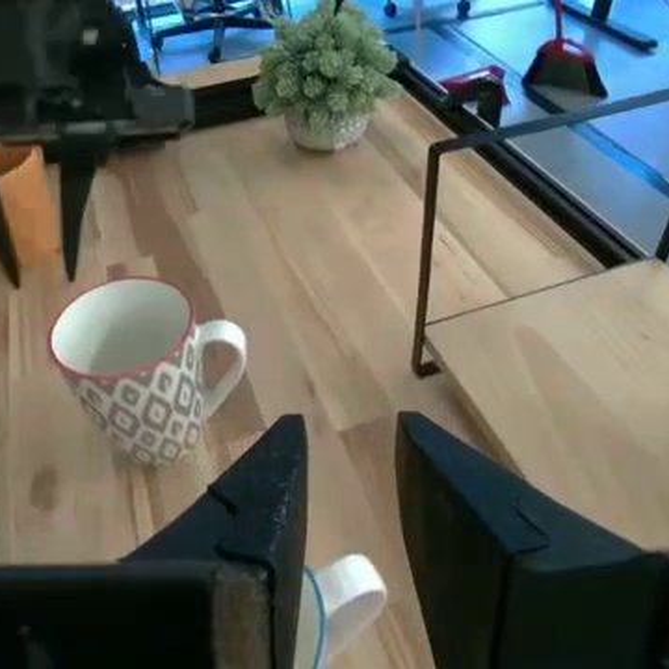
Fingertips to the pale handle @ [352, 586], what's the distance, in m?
0.163 metres
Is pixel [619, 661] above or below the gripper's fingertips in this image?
below
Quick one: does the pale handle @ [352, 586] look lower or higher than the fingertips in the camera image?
lower
